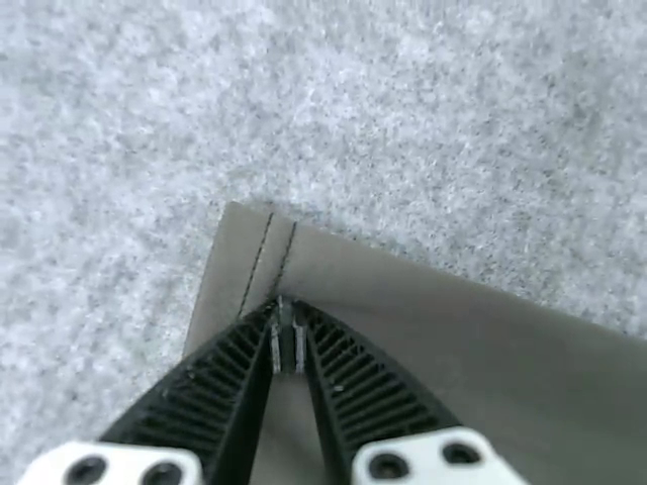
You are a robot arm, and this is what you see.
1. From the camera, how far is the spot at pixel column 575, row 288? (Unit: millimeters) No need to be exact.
approximately 134 millimetres
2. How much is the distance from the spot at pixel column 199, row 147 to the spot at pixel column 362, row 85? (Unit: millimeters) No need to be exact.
approximately 46 millimetres
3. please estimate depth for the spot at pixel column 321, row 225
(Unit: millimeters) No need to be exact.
approximately 126 millimetres
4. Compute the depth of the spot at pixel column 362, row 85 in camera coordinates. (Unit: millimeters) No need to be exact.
approximately 122 millimetres
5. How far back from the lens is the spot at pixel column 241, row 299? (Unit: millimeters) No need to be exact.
approximately 125 millimetres
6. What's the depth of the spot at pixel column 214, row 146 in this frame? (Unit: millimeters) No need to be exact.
approximately 120 millimetres
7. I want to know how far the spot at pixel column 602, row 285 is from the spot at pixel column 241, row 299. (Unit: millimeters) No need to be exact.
approximately 104 millimetres
